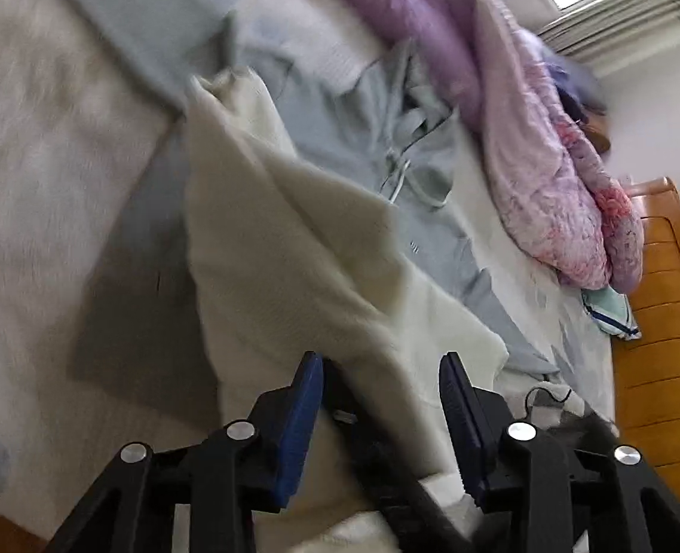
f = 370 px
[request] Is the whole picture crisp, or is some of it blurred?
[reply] Some of it is blurred, including the dark bar near the bottom middle.
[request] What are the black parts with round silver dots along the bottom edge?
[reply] Parts of the gripper.
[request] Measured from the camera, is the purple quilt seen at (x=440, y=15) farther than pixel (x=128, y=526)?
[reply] Yes
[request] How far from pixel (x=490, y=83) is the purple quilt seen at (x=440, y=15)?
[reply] 8.1 in
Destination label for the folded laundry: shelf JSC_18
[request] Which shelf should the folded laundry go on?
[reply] Shelf JSC_18
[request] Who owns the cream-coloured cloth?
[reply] Can't tell from the photo.
